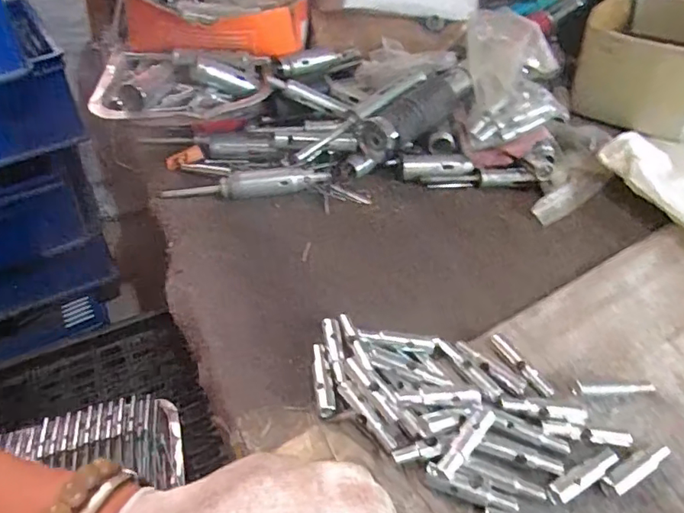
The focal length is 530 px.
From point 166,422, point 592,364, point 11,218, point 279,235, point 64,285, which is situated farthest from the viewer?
point 64,285

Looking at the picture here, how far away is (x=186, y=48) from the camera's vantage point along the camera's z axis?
21.10 inches

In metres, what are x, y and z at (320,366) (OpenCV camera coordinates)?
(-0.015, 0.073, 0.355)

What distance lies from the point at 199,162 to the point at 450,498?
372 mm

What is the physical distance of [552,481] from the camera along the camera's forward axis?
0.31m

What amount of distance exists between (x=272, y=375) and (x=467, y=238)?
0.22m

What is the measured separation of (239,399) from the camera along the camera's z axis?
1.129ft

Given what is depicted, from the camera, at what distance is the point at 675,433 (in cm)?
34.1

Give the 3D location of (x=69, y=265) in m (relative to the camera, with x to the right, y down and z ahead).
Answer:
(-0.472, 0.014, 0.903)

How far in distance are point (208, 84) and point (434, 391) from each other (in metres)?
0.36

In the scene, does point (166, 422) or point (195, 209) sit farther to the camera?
point (166, 422)

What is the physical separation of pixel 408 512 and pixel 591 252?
283mm

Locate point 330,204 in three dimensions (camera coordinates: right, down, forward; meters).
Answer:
(-0.011, -0.049, 0.497)

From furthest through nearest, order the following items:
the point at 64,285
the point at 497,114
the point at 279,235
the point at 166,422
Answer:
the point at 64,285 > the point at 166,422 > the point at 497,114 > the point at 279,235

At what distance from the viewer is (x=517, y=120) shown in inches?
20.16

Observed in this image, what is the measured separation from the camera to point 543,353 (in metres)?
0.38

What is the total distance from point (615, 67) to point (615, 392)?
377 mm

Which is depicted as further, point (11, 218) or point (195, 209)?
point (11, 218)

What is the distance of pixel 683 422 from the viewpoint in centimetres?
34.6

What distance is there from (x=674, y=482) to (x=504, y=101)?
352mm

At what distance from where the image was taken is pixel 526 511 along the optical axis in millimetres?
298

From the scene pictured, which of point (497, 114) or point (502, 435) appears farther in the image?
point (497, 114)

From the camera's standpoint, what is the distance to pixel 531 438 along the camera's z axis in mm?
327
